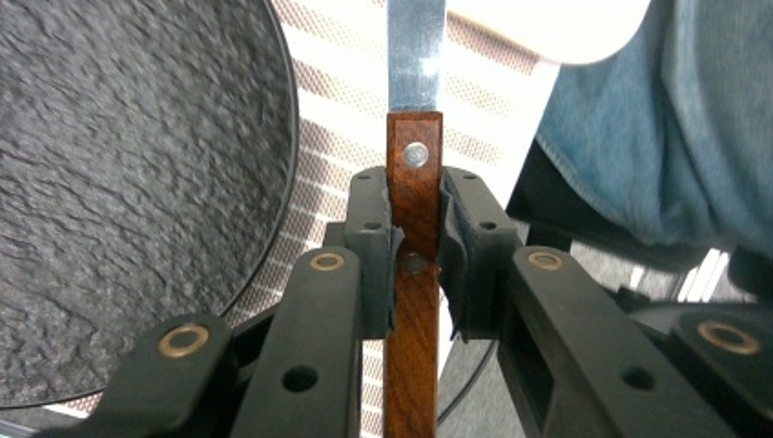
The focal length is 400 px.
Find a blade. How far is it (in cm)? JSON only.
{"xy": [411, 72], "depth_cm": 9.7}
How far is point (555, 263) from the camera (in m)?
0.077
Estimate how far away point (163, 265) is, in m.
0.155
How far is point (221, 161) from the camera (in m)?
0.156
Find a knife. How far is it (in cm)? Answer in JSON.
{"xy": [416, 385], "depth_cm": 10.9}
